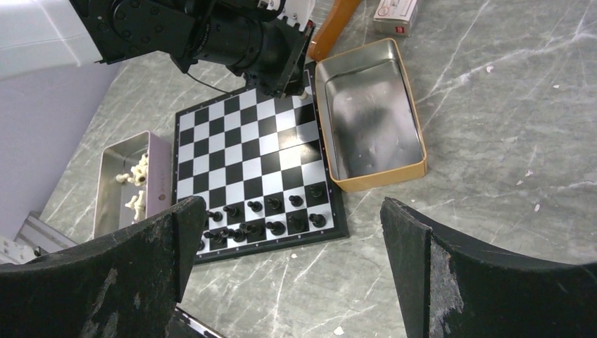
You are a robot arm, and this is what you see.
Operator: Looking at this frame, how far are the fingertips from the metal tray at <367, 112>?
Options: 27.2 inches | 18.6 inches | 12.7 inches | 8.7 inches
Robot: 12.7 inches
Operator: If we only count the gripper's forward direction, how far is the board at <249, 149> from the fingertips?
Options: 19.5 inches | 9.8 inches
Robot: 9.8 inches
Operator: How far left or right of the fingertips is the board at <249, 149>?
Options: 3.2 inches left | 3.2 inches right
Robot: 3.2 inches left
